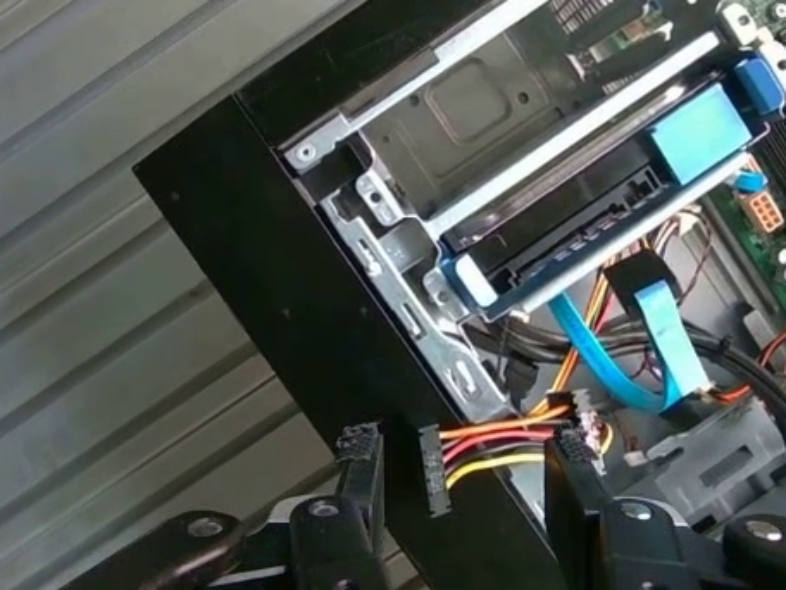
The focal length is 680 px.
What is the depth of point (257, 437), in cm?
37.2
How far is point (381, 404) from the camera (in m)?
0.192
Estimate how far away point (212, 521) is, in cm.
9.9
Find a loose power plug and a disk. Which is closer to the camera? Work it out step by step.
Loose power plug: at (431, 449), depth ≈ 17.8 cm
Disk: at (586, 219), depth ≈ 21.3 cm
Compare the depths: 17.8 < 21.3
Answer: loose power plug
